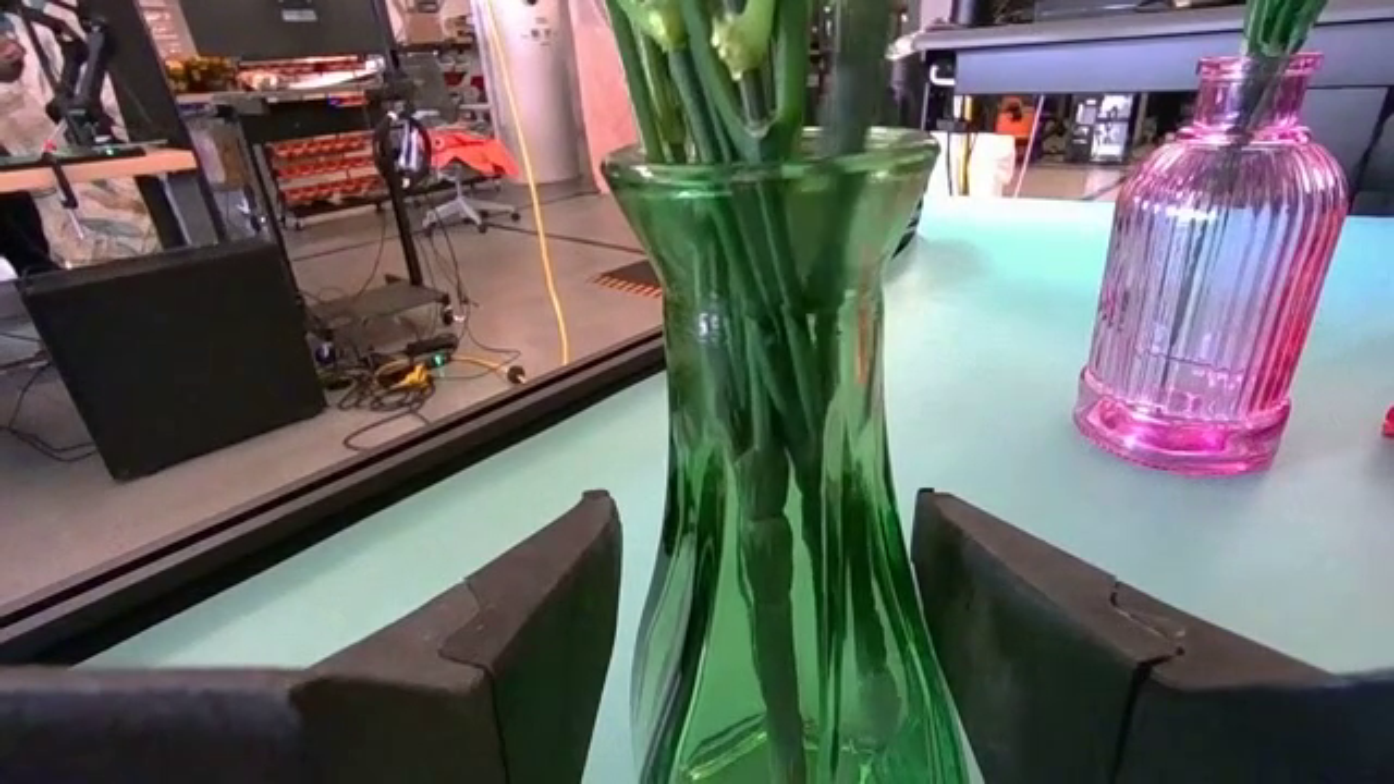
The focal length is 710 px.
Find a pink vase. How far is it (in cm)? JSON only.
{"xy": [1231, 203], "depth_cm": 20.9}
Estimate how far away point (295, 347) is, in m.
2.199
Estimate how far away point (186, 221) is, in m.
2.213
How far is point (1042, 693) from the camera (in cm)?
7.2
